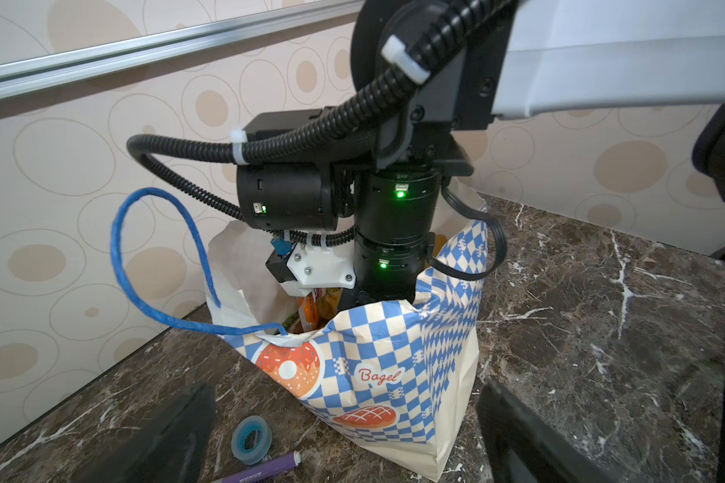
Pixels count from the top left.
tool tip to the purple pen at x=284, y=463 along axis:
12.1 centimetres
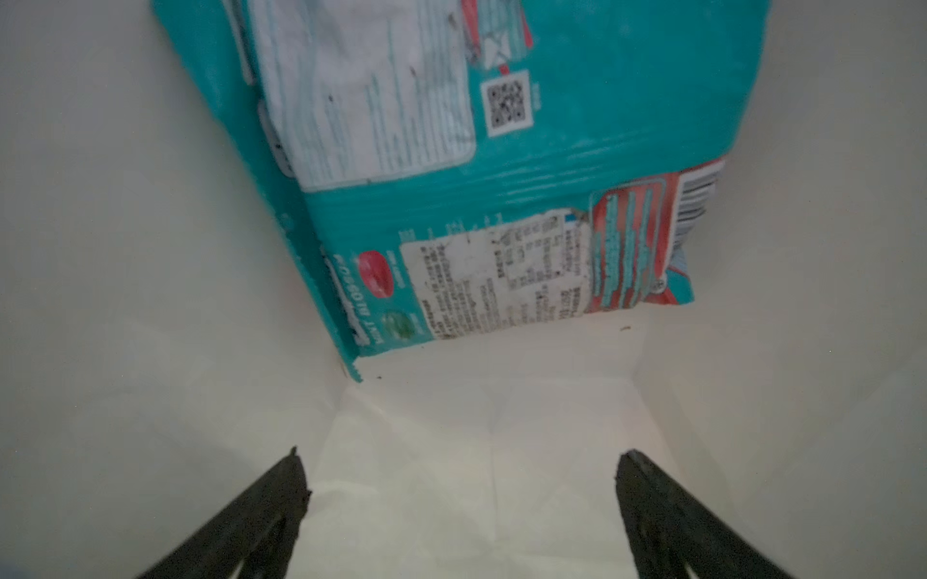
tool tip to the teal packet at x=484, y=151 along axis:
3.2 centimetres
